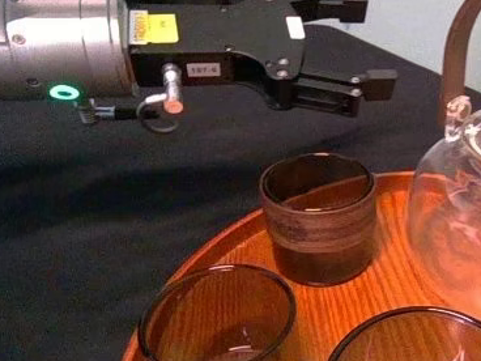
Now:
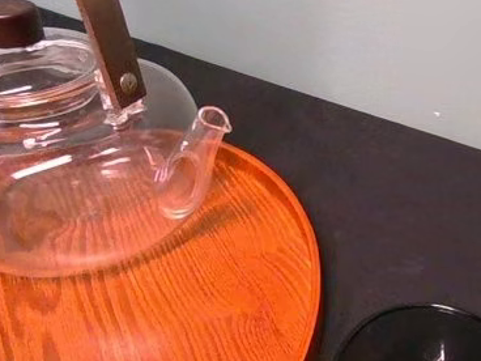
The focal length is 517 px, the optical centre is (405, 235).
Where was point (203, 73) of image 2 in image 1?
out of view
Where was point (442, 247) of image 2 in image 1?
out of view
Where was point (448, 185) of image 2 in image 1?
out of view
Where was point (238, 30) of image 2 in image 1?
out of view
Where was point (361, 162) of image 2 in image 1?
out of view
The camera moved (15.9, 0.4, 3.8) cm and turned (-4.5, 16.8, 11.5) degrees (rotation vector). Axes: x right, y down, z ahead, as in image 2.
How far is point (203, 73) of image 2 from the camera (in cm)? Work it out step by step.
Match in image 1: out of view, so can't triangulate
Depth by eye ≈ 48.9 cm
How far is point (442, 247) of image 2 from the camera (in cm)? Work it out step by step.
Match in image 1: out of view, so can't triangulate
Depth by eye ≈ 30.8 cm
